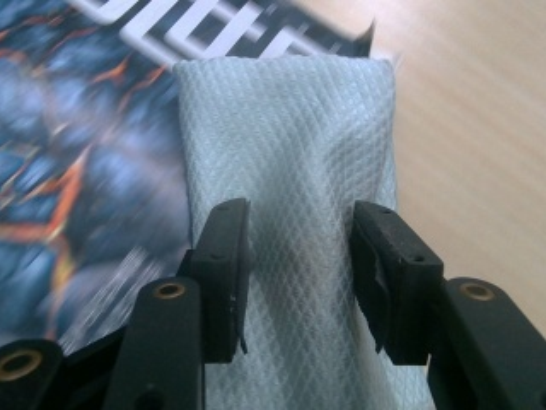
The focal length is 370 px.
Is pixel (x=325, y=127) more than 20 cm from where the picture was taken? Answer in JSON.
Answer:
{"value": false}
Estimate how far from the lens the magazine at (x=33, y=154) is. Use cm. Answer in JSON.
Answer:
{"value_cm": 10.9}
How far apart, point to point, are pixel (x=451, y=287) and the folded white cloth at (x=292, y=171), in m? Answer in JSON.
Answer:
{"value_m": 0.042}
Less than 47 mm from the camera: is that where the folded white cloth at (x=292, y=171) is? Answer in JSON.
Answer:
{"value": false}
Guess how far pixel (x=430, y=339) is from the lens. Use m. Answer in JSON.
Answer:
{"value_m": 0.068}
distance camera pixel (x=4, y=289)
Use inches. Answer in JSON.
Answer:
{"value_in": 3.8}
